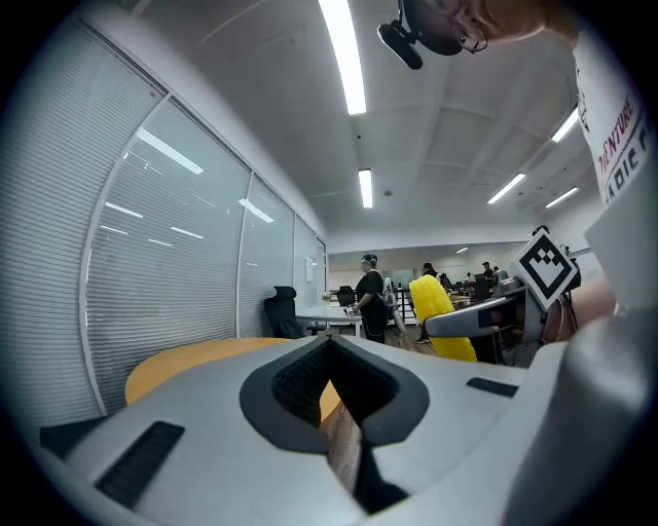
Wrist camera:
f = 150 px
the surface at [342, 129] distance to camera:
2.2 m
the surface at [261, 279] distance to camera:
1.6 m
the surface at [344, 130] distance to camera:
2.2 m
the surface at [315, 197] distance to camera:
3.7 m
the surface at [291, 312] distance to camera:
1.8 m
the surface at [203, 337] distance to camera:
0.9 m
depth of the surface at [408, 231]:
4.1 m
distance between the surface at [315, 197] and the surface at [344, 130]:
1.7 m
